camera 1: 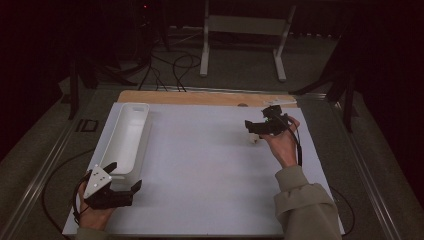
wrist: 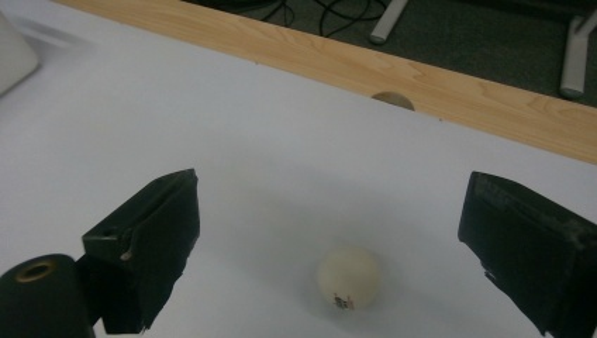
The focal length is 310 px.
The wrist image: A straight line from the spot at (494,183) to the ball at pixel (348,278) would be 127mm long.
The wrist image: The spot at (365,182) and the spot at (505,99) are 206mm apart.
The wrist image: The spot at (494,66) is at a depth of 1264mm.
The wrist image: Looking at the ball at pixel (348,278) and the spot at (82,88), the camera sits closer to the ball at pixel (348,278).
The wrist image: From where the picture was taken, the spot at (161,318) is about 209mm away.
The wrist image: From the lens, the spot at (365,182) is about 262mm away.
